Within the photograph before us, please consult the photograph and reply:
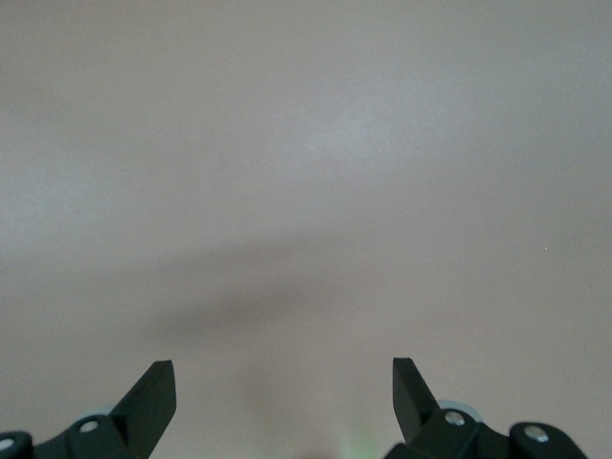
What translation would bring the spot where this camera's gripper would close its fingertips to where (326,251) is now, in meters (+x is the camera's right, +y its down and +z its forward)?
(0.042, -0.025, 0.477)

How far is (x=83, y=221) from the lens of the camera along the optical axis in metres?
0.64

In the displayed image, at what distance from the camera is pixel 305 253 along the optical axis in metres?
0.64

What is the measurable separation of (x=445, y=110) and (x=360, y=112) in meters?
0.14

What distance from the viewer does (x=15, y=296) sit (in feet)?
2.16

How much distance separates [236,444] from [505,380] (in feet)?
1.68

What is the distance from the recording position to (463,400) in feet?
2.21

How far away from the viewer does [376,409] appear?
0.68m

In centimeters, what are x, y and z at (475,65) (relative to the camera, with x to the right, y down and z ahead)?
(27.1, -26.8, 59.5)

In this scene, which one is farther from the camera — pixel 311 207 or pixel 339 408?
pixel 339 408

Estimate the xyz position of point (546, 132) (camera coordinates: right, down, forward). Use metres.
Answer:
(0.394, -0.163, 0.606)

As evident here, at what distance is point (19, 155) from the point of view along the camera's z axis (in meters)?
0.63

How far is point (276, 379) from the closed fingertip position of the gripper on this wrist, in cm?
55.3

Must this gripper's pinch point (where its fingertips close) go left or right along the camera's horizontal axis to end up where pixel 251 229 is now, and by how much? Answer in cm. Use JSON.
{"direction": "left", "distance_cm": 8.6}

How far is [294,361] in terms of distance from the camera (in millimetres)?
669

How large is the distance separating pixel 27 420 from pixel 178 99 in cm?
65.9

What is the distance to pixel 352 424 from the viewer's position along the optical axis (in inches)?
26.91

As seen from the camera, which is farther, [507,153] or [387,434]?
[387,434]

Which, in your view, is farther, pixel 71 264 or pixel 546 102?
pixel 71 264

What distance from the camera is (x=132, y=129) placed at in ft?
2.03

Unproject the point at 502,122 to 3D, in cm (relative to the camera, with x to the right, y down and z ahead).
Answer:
(32.0, -17.8, 60.6)

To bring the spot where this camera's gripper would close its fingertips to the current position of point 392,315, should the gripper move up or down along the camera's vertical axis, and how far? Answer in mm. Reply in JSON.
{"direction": "down", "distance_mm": 89}

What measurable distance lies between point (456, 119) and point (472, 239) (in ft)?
0.67

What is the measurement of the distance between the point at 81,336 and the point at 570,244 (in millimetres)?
881

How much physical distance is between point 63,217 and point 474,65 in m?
0.74
